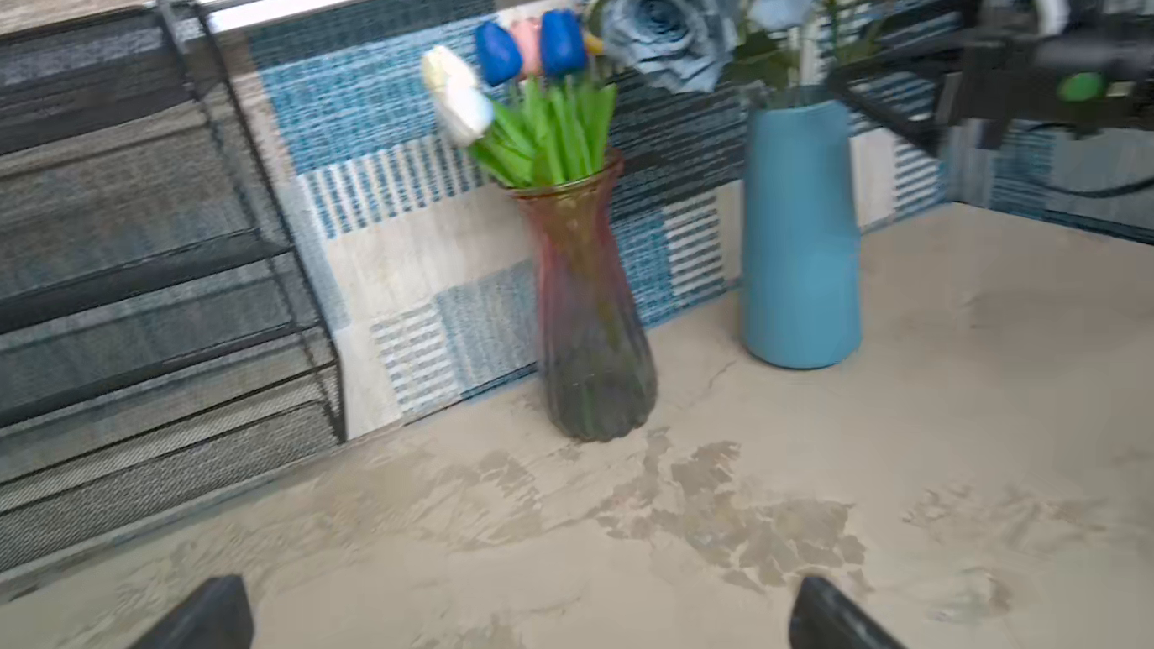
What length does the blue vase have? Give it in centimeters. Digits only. 21.9
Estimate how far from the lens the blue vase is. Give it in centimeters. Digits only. 45.2
